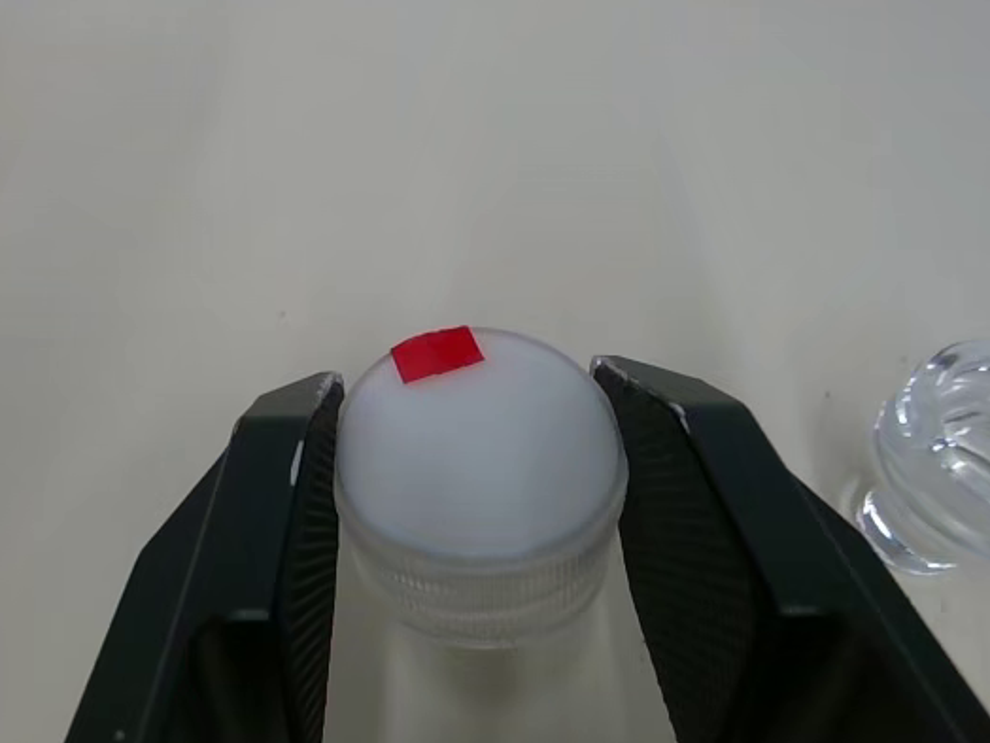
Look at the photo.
### Across, is the white cap bigger than 5.2 cm?
no

